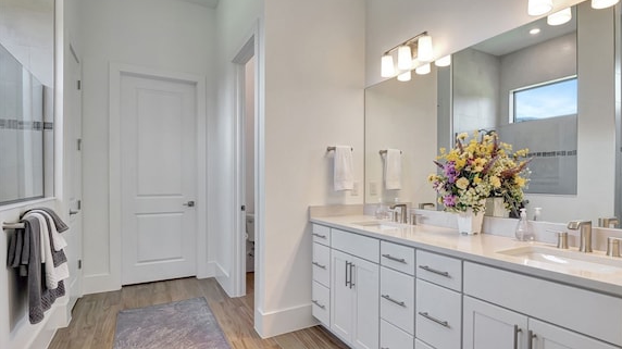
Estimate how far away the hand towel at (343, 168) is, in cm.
264.5
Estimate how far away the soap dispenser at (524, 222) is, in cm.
168.3
